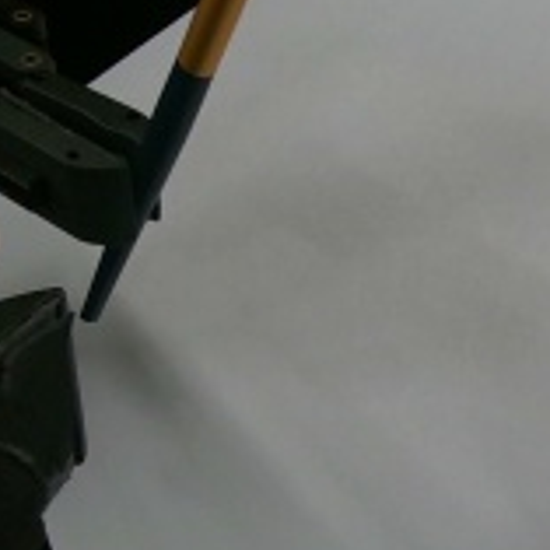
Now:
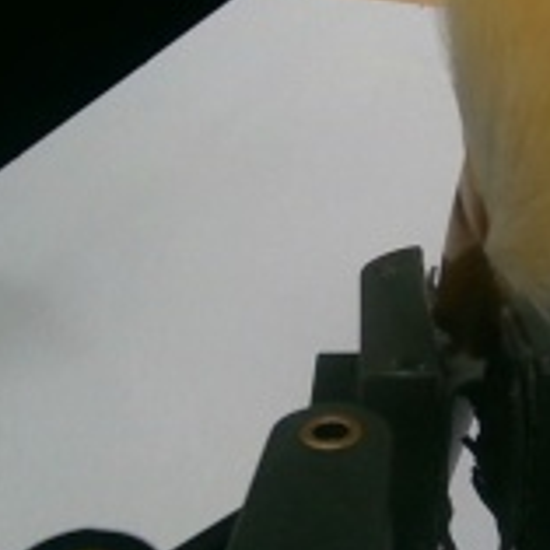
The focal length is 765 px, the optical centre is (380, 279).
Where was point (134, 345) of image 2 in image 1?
[399, 140]
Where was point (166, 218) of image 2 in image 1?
[420, 16]
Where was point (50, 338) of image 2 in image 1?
[298, 136]
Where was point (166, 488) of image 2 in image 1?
[461, 282]
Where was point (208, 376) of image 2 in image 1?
[498, 167]
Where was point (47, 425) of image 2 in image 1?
[305, 220]
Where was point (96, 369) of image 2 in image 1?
[355, 165]
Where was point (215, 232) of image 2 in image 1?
[484, 25]
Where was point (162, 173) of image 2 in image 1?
out of view
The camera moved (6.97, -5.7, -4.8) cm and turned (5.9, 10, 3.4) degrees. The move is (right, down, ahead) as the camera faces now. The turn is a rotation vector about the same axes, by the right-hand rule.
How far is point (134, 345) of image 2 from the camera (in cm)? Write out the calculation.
Same point in image 1: (399, 140)
Lens distortion: small
Corrected for the turn = (399, 140) rotated by (-5.9, -10, -3.4) degrees = (259, 222)
Disparity in x = 259 - 134 = 125 px
Pixels from centre = 259 - 380 = -121 px
Depth = (focal length · move right - pixels from centre · move ahead) / disparity = (765 · 6.97 - (-121) · (-4.8)) / 125 = (5332.05 - 580.8) / 125 = 4751.25 / 125 = 38.0 cm
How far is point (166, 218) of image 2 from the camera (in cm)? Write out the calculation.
Same point in image 1: (420, 16)
Lens distortion: small
Corrected for the turn = (420, 16) rotated by (-5.9, -10, -3.4) degrees = (274, 102)
Disparity in y = 102 - 218 = -116 px
Pixels from centre = 102 - 279 = -177 px
Depth = (focal length · move down - pixels from centre · move ahead) / disparity = (765 · (-5.7) - (-177) · (-4.8)) / (-116) = (-4360.5 - 849.6) / (-116) = -5210.1 / (-116) = 44.9 cm
